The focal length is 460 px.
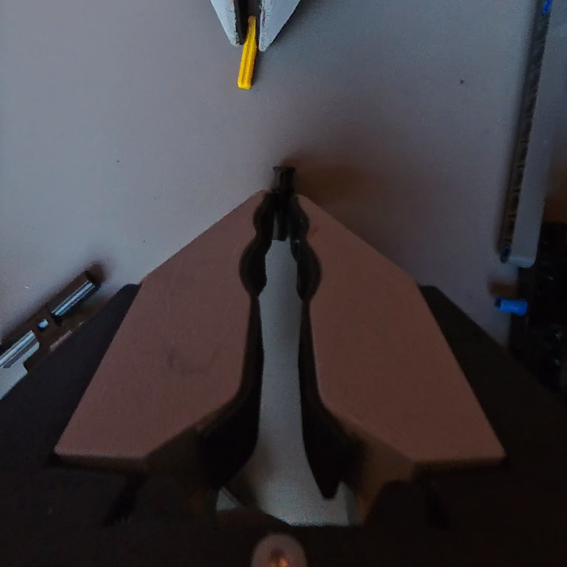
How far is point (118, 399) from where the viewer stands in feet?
0.243

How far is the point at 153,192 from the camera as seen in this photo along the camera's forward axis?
15.2 centimetres

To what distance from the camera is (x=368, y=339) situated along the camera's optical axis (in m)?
0.084

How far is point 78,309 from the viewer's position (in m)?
0.153

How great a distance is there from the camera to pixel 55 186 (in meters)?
0.151

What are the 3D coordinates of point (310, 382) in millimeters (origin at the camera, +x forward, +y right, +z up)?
(78, 4, -16)

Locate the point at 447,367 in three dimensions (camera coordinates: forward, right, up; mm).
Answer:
(79, 27, -14)

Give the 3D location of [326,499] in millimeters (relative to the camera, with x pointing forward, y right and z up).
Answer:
(161, 14, -71)

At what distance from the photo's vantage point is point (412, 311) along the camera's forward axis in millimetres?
90

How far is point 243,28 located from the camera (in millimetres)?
138

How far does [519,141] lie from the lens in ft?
0.482

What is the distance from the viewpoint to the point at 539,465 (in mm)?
66
